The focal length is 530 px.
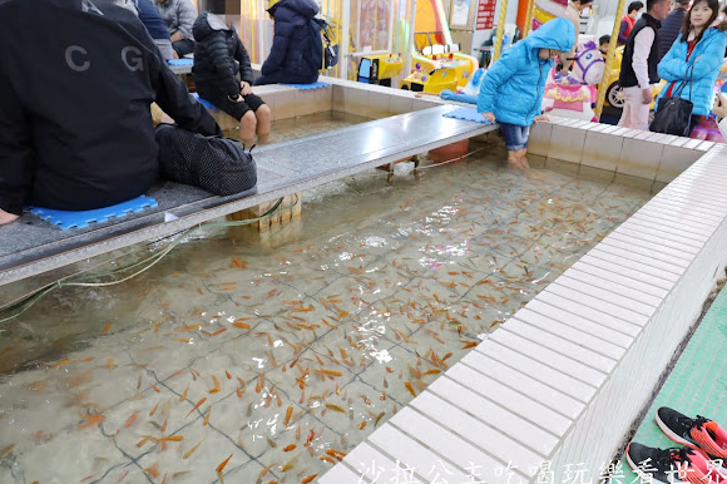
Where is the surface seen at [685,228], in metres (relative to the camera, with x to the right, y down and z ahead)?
(1.87, -0.08, 3.12)

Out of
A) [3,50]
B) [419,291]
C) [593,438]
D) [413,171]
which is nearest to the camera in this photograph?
[593,438]

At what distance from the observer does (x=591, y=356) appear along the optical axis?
6.33 feet

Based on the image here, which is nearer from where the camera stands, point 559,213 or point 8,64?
point 8,64

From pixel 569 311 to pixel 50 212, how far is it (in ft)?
8.68

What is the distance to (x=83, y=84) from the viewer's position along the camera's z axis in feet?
8.01

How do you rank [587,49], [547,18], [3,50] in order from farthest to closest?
[587,49] → [547,18] → [3,50]

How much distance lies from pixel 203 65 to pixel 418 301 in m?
3.99

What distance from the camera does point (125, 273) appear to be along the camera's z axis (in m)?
3.42

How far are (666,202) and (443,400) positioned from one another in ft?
8.86

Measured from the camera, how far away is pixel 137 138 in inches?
112

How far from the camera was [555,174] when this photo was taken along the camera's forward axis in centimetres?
572

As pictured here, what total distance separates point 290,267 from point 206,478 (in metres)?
1.71

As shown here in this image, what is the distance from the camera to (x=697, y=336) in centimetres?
320

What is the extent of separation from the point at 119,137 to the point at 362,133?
268cm

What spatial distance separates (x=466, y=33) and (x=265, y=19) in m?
9.78

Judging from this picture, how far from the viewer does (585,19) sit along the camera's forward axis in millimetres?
15192

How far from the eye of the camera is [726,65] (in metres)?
9.73

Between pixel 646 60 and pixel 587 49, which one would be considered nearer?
pixel 646 60

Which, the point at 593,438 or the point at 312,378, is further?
the point at 312,378

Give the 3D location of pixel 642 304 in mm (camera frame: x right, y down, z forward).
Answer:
(1196, 266, 2299)

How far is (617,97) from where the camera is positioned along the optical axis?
9412 mm

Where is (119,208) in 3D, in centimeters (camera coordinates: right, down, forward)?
(-137, -19, 292)
